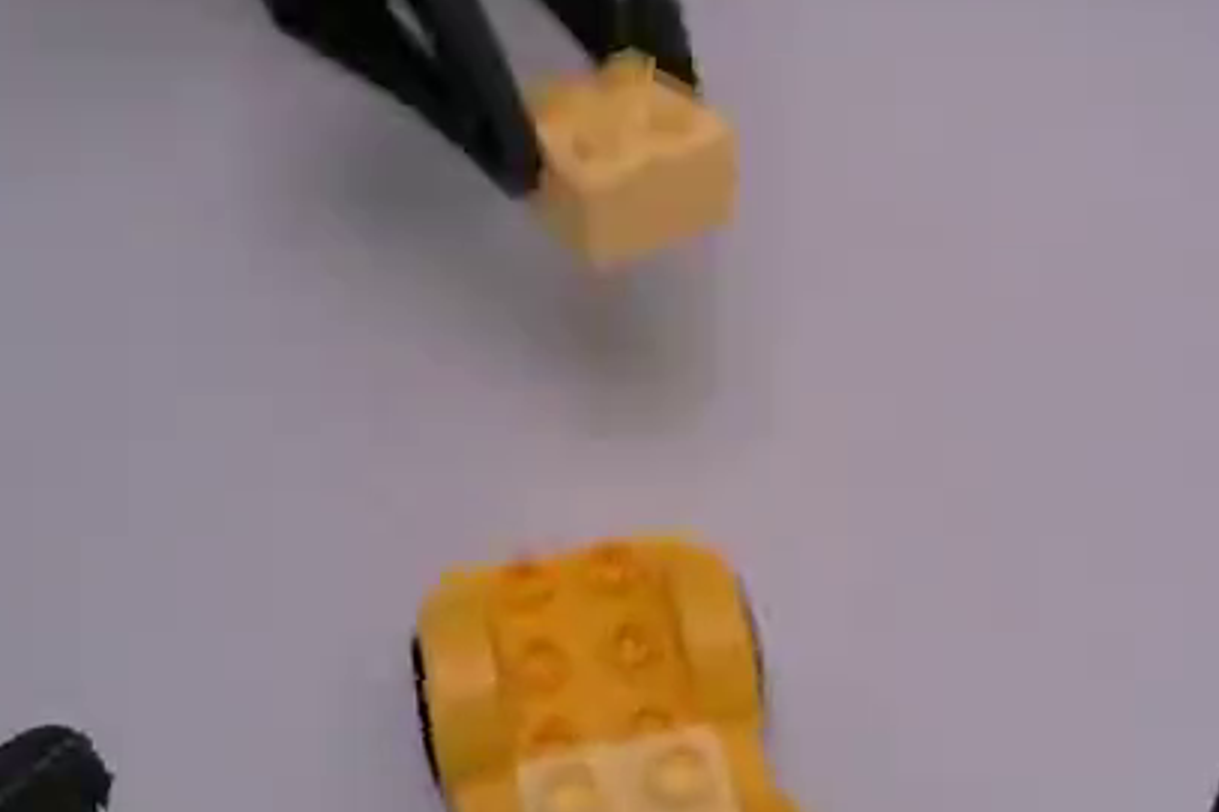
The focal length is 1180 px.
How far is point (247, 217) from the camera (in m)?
0.309
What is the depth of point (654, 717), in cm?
19.7
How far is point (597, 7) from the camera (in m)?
0.245
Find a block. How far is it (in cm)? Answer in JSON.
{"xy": [639, 157], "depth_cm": 20.3}
